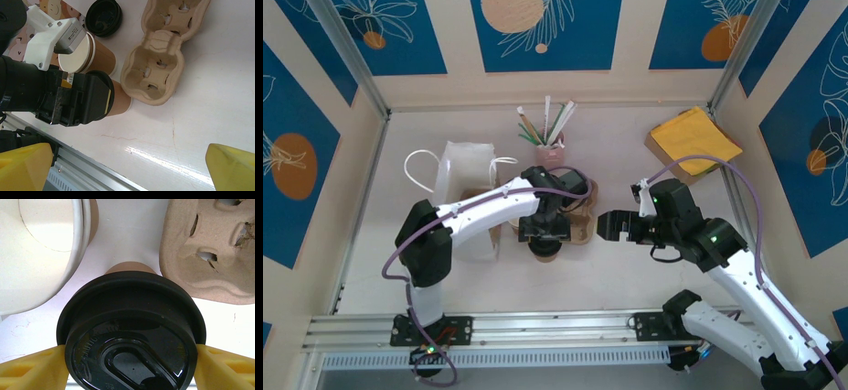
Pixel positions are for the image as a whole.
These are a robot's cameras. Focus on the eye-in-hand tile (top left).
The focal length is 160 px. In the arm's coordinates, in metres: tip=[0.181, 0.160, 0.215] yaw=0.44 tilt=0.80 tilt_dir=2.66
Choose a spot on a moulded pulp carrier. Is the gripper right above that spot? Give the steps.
Moulded pulp carrier: pixel (155, 68)
Going straight down, the gripper lands at: (192, 129)
Gap right in the picture ~ -0.059 m
Gap up in the picture ~ 0.116 m
Picture right, in the arm's axes = (cos(yaw), sin(yaw)) = (cos(0.44), sin(0.44)) = (0.905, 0.426)
Picture up, in the arm's axes = (-sin(yaw), cos(yaw)) = (-0.426, 0.905)
Move = gap right * picture right + gap up * picture up = -0.059 * (0.905, 0.426) + 0.116 * (-0.426, 0.905) = (-0.103, 0.080) m
Target = tip + move = (0.181, 0.160) + (-0.103, 0.080) = (0.078, 0.240) m
Length of the move = sqrt((-0.103)**2 + 0.080**2) = 0.130 m
Lined up (within 0.02 m)? 0.130 >= 0.02, so no
